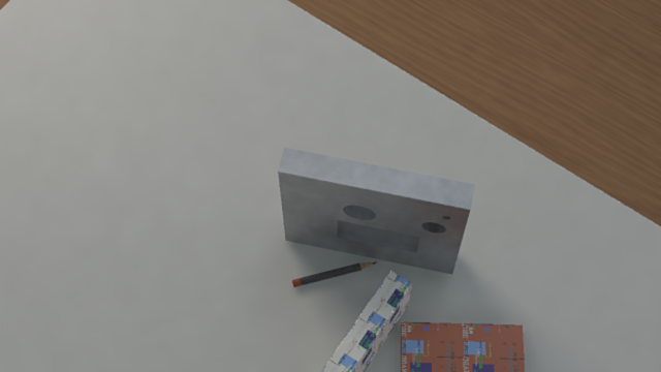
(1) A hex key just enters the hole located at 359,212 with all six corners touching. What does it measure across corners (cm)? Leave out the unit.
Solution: 3.4
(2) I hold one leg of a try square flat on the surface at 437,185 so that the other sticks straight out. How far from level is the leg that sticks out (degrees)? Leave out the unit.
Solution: 90
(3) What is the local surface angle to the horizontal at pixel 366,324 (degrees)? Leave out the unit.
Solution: 0
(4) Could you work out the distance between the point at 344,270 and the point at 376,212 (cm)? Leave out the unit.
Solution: 12.5
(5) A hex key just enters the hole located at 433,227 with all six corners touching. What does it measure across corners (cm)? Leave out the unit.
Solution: 2.6
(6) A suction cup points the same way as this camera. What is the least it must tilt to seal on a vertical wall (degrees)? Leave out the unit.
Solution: 65
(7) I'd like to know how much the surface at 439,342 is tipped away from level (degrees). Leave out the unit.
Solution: 0
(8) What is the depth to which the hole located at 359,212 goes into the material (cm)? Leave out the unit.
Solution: 0.8
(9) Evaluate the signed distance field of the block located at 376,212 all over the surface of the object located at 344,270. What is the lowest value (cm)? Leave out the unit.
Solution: 0.5
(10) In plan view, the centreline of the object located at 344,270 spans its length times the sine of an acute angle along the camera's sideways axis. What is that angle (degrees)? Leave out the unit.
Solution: 75
